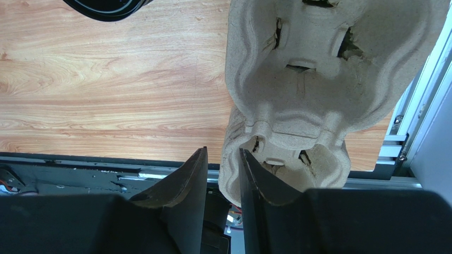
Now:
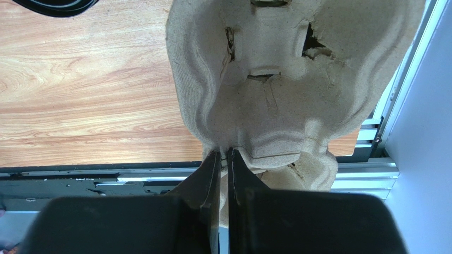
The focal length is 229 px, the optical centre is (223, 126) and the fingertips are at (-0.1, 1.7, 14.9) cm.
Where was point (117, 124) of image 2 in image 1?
[143, 121]
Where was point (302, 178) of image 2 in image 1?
[314, 175]
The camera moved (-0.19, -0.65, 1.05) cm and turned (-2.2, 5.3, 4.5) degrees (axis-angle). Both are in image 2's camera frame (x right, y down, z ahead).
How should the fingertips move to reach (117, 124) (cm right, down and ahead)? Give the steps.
In image 1: (143, 121)
Lens distortion: small
Without the rotation = (143, 121) rotated by (2.2, -5.3, -4.5) degrees = (118, 119)
Disparity in y = 119 − 124 = -5 px, too small to triangulate
Estimated depth ≈ 32.4 cm
Right of the camera = (x − centre x) × depth ÷ focal length = (117 − 223) × 32.4 ÷ 229 = -15.0 cm
Down from the camera = (y − centre y) × depth ÷ focal length = (124 − 126) × 32.4 ÷ 229 = -0.3 cm
From the fingertips = (right, down, depth) − fingertips = (-15.0, -0.3, 32.4) − (-0.1, 1.7, 14.9) = (-14.9, -2.0, 17.5) cm
Between the fingers? no
